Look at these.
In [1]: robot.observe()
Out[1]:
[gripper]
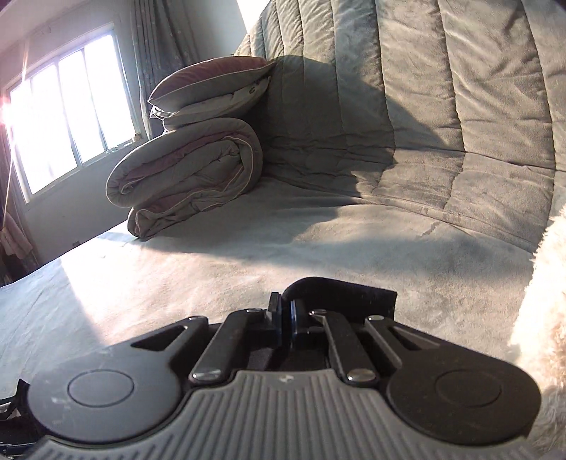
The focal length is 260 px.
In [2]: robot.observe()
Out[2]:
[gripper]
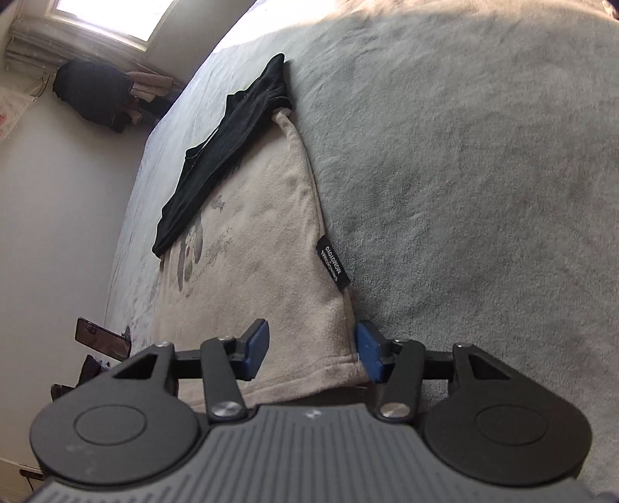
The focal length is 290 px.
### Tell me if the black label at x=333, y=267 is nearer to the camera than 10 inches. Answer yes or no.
yes

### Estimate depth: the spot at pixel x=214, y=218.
14 inches

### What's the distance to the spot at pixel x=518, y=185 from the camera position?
4 inches

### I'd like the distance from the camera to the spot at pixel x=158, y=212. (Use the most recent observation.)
27 inches

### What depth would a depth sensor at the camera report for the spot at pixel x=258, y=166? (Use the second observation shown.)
12 inches

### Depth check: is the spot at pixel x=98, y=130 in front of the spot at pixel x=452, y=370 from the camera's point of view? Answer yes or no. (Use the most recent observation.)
no

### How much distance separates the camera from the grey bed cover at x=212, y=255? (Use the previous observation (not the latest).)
18 inches

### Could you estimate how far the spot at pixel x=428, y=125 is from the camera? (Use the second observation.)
6 inches

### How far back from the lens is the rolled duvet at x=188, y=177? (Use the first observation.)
30 inches

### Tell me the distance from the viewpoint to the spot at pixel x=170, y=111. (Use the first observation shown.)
29 inches

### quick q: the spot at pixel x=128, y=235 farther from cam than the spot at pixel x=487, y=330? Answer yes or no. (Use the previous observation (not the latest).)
yes

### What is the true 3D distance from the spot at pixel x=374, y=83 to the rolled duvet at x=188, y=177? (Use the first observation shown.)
24 inches

